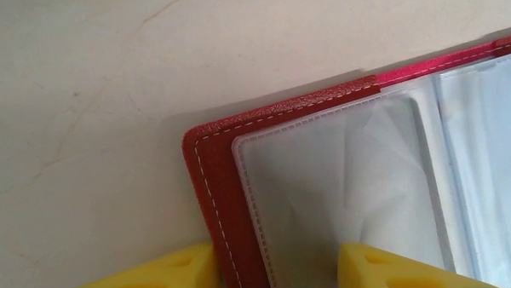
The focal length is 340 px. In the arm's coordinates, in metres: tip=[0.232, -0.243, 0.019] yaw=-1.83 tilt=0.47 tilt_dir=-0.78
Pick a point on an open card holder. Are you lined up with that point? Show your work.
Open card holder: pixel (217, 204)
Spot straight below the gripper: (278, 259)
Error right in the picture ~ -0.016 m
Error up in the picture ~ 0.017 m
Picture right, in the arm's axes = (cos(yaw), sin(yaw)) = (cos(-1.83), sin(-1.83)) = (-0.256, -0.967)
Picture up, in the arm's axes = (-sin(yaw), cos(yaw)) = (0.967, -0.256)
Move = error right * picture right + error up * picture up = -0.016 * (-0.256, -0.967) + 0.017 * (0.967, -0.256) = (0.021, 0.011) m
Goal = tip + move = (0.232, -0.243) + (0.021, 0.011) = (0.253, -0.232) m
Distance to move = sqrt(0.021**2 + 0.011**2) = 0.024 m
Lined up (within 0.02 m)? 0.024 >= 0.02, so no
